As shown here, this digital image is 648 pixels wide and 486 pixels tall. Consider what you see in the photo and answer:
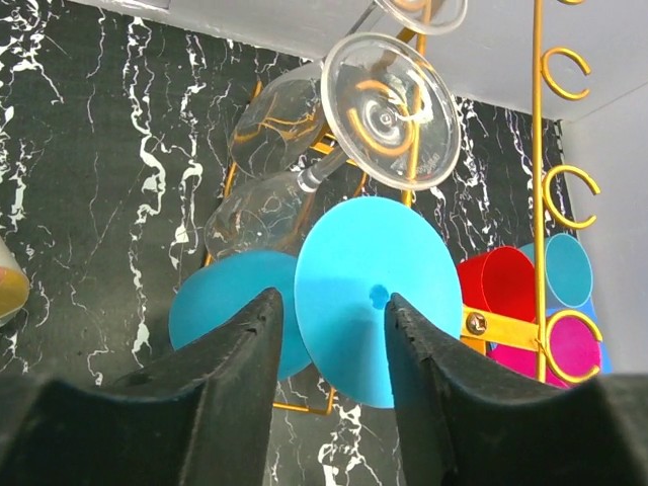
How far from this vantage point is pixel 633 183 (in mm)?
736

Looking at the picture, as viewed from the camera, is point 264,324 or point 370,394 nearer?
point 264,324

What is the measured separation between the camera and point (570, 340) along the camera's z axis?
1.580ft

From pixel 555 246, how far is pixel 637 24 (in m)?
0.365

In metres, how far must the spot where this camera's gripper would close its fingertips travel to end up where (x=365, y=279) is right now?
0.014

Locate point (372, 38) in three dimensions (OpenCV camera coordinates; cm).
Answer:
(2.0, -8.4, 17.9)

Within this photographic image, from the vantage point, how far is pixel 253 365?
98mm

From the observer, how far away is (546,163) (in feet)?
2.577

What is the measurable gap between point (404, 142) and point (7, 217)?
1.277 feet

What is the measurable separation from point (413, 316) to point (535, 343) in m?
0.107

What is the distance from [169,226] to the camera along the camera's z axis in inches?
18.19

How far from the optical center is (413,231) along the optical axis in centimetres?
16.8

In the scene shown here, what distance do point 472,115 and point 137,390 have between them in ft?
2.444

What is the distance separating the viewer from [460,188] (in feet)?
2.183

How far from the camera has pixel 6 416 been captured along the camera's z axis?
3.2 cm

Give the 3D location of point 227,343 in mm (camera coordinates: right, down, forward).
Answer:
(-21, 22, 95)

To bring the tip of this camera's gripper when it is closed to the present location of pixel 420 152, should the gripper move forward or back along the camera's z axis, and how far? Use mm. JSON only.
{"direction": "forward", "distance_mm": 32}

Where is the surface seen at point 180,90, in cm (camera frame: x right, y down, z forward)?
(-16.3, -17.3, 50.3)

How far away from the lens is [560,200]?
774 millimetres

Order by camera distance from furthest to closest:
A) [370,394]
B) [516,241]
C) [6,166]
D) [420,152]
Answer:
[516,241], [6,166], [420,152], [370,394]

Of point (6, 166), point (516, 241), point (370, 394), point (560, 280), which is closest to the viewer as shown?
point (370, 394)

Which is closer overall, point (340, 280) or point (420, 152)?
point (340, 280)

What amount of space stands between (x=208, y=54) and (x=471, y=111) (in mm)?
428

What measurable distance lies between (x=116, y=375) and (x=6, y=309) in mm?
142

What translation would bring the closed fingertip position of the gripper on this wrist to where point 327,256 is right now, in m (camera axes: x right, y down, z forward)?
(-0.001, -0.015, -0.001)

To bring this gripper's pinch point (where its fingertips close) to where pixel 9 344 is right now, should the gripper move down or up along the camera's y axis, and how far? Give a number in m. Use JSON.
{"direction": "down", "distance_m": 0.068}

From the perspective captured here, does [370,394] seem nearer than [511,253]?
Yes
